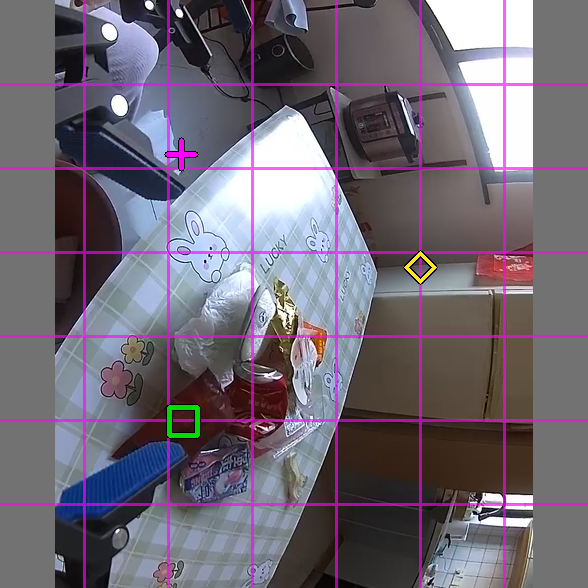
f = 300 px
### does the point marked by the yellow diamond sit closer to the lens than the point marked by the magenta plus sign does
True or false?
False.

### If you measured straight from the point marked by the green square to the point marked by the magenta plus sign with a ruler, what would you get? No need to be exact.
Around 94 cm.

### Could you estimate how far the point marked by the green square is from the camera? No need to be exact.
Roughly 29 cm from the viewpoint.

